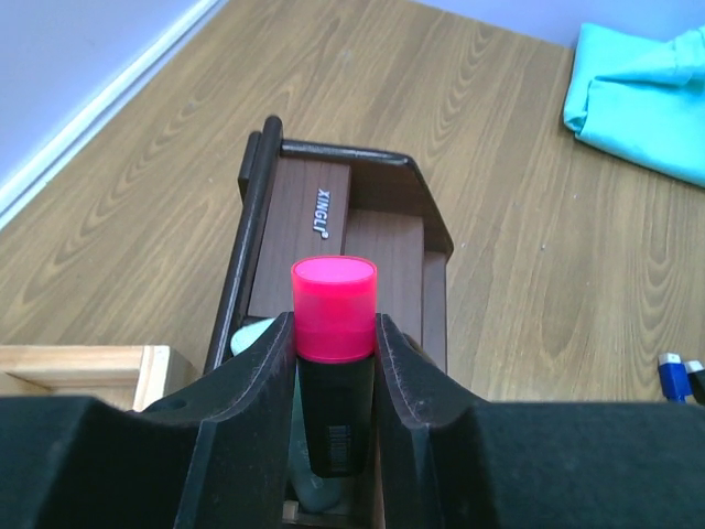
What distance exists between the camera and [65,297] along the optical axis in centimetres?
32.9

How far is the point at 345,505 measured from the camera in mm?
167

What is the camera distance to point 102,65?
0.425m

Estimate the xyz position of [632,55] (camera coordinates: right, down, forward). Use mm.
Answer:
(294, -227, 452)

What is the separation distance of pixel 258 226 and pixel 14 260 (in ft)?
0.880

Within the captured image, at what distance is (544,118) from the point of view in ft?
1.430

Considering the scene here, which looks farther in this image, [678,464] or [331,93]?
[331,93]

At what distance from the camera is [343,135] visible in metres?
0.416

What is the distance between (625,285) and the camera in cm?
35.2

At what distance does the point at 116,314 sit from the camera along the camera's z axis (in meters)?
0.324

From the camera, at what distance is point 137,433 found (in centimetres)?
4.2

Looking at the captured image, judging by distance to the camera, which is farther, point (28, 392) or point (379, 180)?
point (28, 392)

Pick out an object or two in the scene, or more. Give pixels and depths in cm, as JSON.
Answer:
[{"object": "black highlighter", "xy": [334, 302], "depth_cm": 12.4}, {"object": "dark brown organiser", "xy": [380, 236], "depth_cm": 26.1}]

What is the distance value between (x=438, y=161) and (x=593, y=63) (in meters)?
0.207

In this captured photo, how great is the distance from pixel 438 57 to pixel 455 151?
0.136 metres

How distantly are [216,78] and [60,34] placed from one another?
0.135 meters

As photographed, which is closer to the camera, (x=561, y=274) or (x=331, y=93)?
(x=561, y=274)

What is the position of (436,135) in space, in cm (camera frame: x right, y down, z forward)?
(7.9, -13.2, 42.0)
